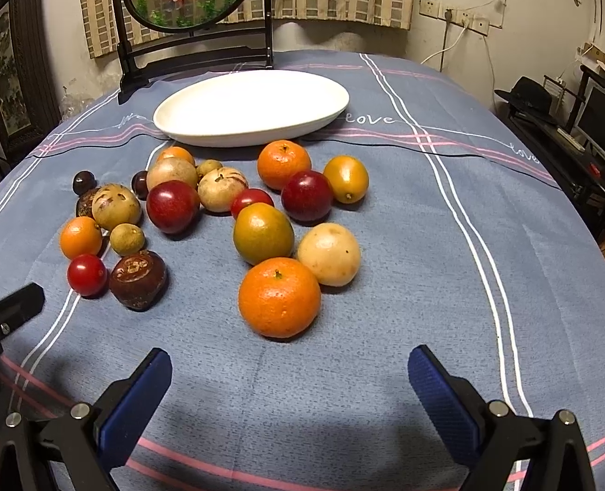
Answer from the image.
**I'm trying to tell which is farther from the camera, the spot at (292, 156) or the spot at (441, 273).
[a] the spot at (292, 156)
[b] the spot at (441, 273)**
a

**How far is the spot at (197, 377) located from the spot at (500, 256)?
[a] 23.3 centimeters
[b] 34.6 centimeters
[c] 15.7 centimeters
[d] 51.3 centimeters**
a

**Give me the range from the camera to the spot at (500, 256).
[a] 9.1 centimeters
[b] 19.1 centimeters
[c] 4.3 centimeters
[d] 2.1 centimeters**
b

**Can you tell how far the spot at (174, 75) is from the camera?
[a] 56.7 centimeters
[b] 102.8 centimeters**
a

